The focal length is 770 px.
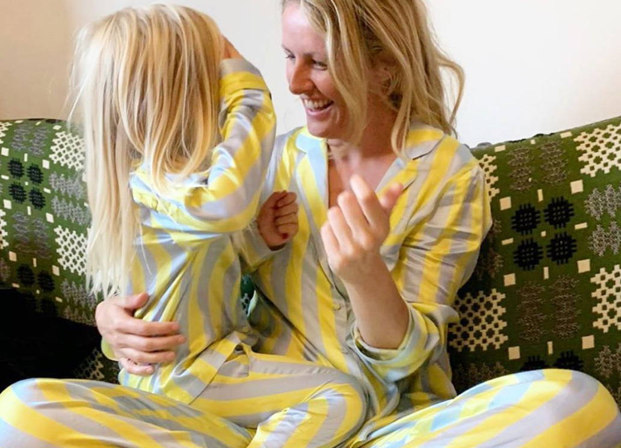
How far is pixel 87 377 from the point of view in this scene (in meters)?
1.51

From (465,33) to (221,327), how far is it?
80 cm

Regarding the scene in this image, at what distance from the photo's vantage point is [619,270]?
1.22 meters

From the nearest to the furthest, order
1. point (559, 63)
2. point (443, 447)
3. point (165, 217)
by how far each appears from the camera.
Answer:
point (443, 447), point (165, 217), point (559, 63)

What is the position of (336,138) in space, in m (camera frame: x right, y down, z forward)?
(0.04, -0.13, 1.21)

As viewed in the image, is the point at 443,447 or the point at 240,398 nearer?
the point at 443,447

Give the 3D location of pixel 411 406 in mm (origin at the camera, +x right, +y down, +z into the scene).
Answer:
(157, 281, 1195)

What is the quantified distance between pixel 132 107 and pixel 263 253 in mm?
303

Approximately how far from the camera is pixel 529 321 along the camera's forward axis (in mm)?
1273

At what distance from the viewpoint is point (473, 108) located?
1.60 meters

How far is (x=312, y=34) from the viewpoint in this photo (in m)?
1.14

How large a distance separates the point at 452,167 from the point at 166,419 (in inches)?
22.2

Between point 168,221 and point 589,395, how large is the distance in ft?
1.98

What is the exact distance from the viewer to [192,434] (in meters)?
1.05

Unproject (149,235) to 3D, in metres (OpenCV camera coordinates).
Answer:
(-0.24, 0.02, 1.15)

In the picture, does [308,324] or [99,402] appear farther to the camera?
[308,324]

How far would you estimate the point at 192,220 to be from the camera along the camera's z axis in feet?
3.46

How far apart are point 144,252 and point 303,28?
16.0 inches

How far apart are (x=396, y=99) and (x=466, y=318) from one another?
1.27 ft

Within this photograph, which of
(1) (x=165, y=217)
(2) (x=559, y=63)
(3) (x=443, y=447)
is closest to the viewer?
(3) (x=443, y=447)

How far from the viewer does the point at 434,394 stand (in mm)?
1209

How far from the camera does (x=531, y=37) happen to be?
4.91 ft

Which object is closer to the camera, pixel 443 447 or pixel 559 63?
pixel 443 447
